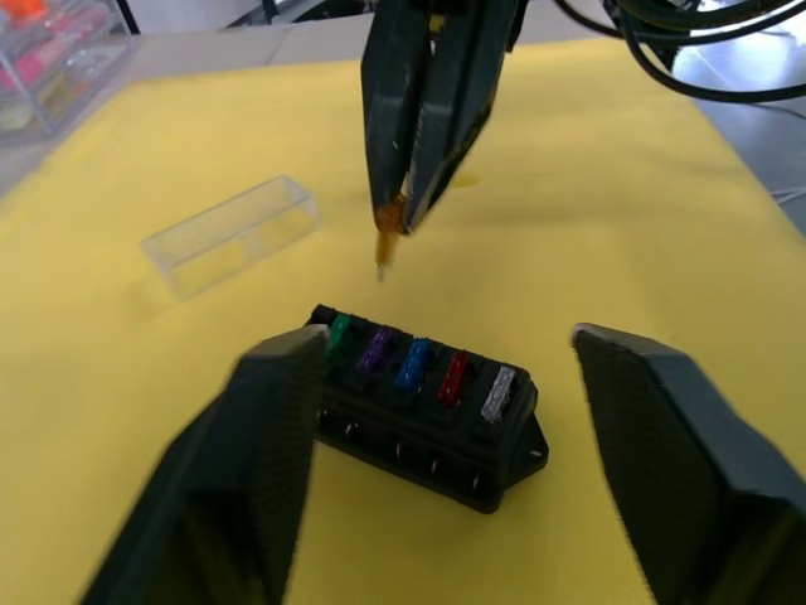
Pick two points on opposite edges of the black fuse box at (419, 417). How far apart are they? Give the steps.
True size: about 4.8 cm
Endpoints: (400, 476), (443, 344)
Apparent size = sqrt((443 - 400)^2 + (476 - 344)^2) = 139 px
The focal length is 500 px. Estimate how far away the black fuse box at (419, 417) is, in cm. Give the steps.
Depth = focal length * true size / apparent size = 500 * 4.8 / 139 = 17.3 cm
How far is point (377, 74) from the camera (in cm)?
11.2
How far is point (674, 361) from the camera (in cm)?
7.1
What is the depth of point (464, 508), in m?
0.164
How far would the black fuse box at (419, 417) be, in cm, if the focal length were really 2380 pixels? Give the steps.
Depth = focal length * true size / apparent size = 2380 * 4.8 / 139 = 82.2 cm
